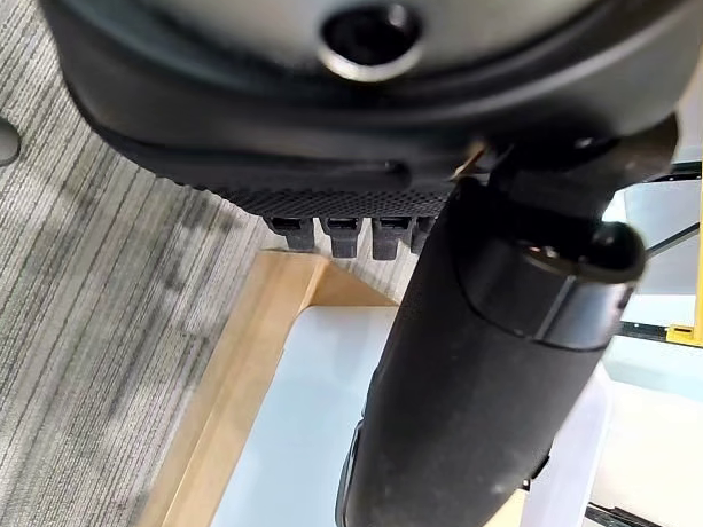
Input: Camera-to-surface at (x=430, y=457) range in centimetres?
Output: 8.2
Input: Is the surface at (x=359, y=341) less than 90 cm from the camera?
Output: Yes.
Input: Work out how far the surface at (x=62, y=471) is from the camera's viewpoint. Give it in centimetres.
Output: 44.3
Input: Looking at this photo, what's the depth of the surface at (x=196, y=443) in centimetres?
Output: 49.1
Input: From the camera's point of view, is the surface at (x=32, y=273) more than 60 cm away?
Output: No.
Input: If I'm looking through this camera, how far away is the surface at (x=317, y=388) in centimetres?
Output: 38.4
